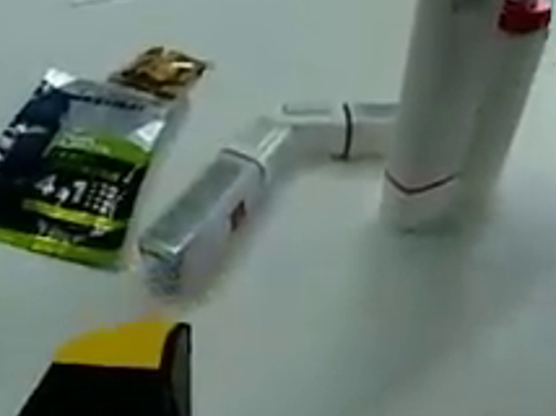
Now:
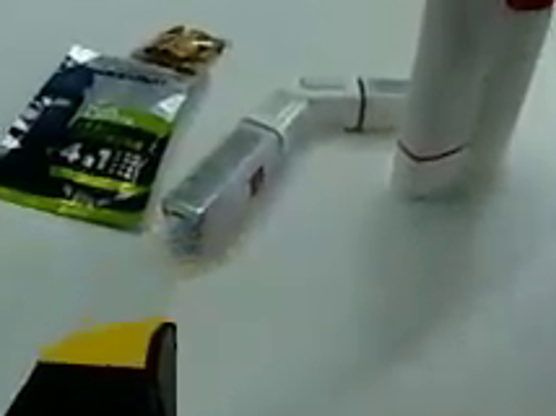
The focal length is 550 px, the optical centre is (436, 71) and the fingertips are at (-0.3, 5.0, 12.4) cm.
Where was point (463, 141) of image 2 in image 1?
[454, 170]
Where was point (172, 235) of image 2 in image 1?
[151, 274]
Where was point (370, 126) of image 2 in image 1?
[356, 153]
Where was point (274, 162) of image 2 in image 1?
[255, 195]
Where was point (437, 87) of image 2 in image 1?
[426, 113]
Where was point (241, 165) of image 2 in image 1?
[221, 199]
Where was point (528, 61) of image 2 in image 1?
[522, 86]
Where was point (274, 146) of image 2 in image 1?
[255, 178]
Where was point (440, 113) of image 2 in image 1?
[429, 140]
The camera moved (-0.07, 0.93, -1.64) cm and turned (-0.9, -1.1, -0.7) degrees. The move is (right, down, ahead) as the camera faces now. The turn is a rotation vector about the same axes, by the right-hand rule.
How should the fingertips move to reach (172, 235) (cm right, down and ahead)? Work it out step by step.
Same point in image 1: (151, 274)
Lens distortion: too large to triangulate
Estimated depth ≈ 24.9 cm
Right of the camera ≈ -13.5 cm
Down from the camera ≈ 8.3 cm
From the fingertips = (right, down, depth) - fingertips = (-13.5, 8.3, 24.9) - (-0.3, 5.0, 12.4) = (-13.2, 3.3, 12.5) cm
If I closed now, would that point be between the fingertips? no
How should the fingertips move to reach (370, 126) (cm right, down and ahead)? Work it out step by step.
Same point in image 1: (356, 153)
Lens distortion: small
Without the rotation = (356, 153) rotated by (0.9, 1.1, 0.7) degrees = (366, 143)
Disparity in y = 143 - 126 = 17 px
Pixels from centre = 143 - 71 = 72 px
Depth = (focal length · move down - pixels from centre · move ahead) / disparity = (550 · 0.93 - 72 · (-1.64)) / 17 = (511.5 - (-118.08)) / 17 = 629.58 / 17 = 37.0 cm
Right of the camera = (x - centre x) · depth / focal length = (370 - 436) · 37.0 / 550 = -4.4 cm
Down from the camera = (y - centre y) · depth / focal length = (126 - 71) · 37.0 / 550 = 3.7 cm
From the fingertips = (right, down, depth) - fingertips = (-4.4, 3.7, 37.0) - (-0.3, 5.0, 12.4) = (-4.1, -1.3, 24.6) cm
If I closed now, would that point be between the fingertips? no
